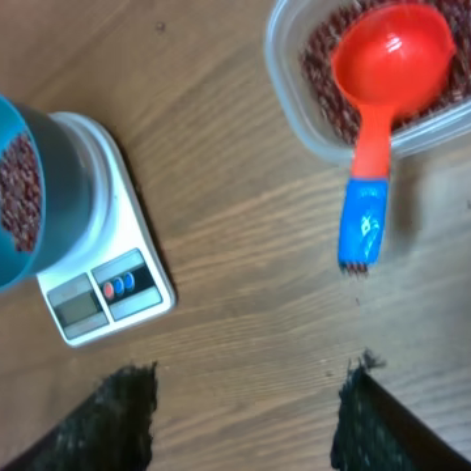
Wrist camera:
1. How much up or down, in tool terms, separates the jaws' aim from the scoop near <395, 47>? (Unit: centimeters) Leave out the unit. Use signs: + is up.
6.7
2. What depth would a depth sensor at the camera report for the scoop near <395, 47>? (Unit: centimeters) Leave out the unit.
26.0
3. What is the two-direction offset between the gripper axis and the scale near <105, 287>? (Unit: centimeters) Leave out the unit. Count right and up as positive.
(-14.2, -14.5)
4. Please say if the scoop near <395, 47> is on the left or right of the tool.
right
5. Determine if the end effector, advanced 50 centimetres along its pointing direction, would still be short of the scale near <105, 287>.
Nope
